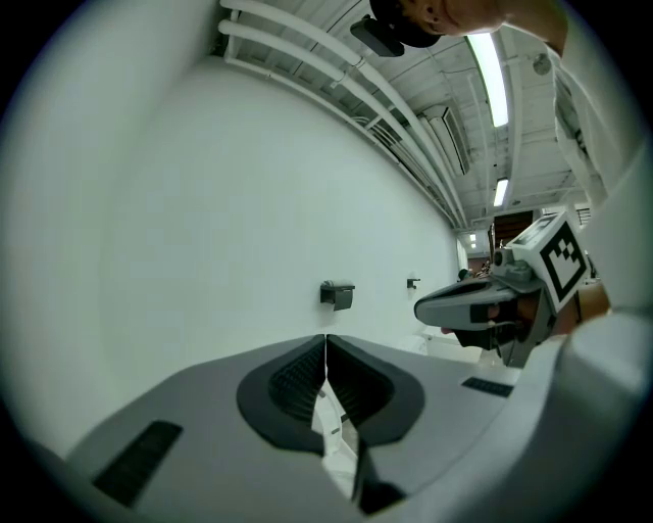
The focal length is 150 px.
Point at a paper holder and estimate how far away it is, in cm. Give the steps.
Position in the image: (338, 294)
Opposite edges: (319, 293), (352, 299)
Size in the image = sqrt((352 - 319)^2 + (299 - 293)^2) = 34 px
Actual size ≈ 18.6 cm
Distance = focal length * actual size / size in the image = 150 * 18.6 / 34 = 82.1 cm
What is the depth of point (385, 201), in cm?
133.2
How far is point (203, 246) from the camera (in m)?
0.533
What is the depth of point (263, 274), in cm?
67.3
